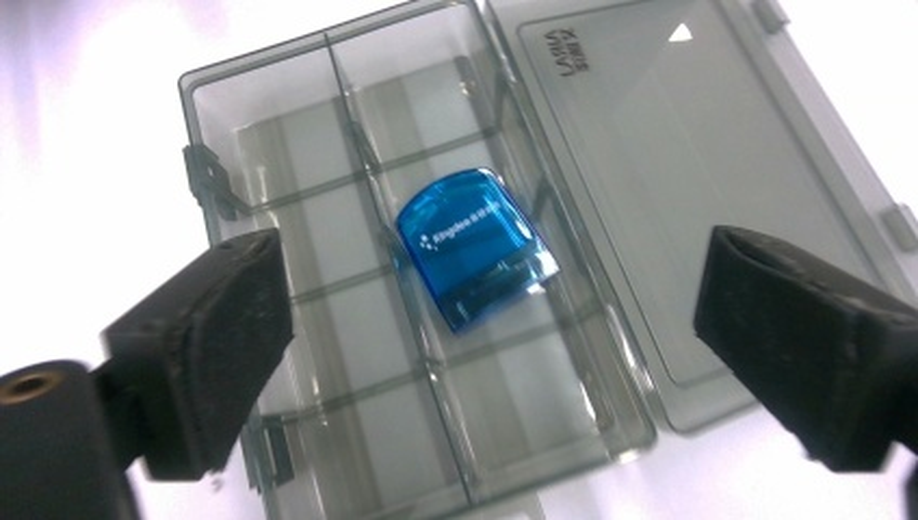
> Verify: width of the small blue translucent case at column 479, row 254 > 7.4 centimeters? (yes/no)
no
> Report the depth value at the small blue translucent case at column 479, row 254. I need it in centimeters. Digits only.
18.7
